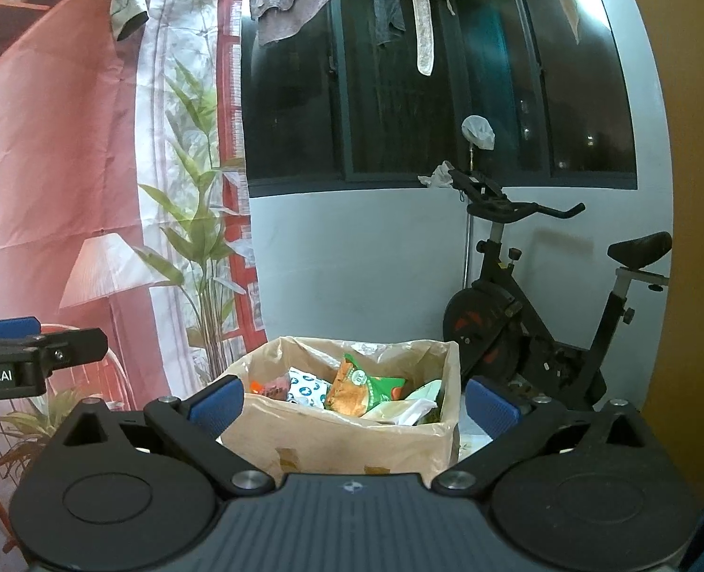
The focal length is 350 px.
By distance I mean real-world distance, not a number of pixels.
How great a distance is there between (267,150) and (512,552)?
5.106 ft

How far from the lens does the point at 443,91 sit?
173.6 centimetres

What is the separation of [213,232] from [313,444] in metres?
0.665

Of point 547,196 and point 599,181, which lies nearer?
point 599,181

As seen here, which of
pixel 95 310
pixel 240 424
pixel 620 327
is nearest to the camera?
pixel 240 424

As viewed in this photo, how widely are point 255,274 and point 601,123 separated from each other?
4.811ft

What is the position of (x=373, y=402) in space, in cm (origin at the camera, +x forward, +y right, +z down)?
(44.3, 2.8, 15.3)

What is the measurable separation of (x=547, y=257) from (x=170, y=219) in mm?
1439

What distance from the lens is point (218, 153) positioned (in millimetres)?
843

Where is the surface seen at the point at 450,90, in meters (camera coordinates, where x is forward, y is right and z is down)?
(1.741, 0.564, -1.123)

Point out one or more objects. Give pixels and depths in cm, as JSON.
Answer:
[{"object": "cardboard box", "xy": [338, 441], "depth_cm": 34.2}]

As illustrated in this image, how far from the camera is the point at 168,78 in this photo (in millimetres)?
650

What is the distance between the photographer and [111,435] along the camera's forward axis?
0.060m

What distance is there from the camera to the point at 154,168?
65.8cm

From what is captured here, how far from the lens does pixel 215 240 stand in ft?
2.823

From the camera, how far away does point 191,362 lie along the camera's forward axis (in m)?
0.792

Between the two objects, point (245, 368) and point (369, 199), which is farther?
point (369, 199)

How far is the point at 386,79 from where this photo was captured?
1.620 meters
